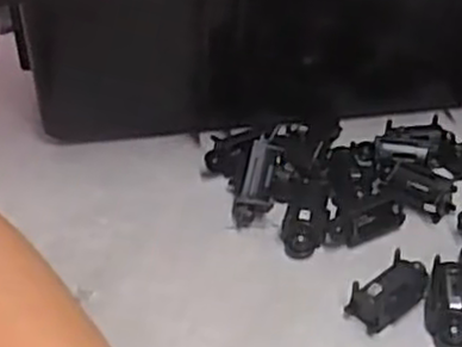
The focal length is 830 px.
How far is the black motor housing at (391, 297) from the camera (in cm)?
30.5
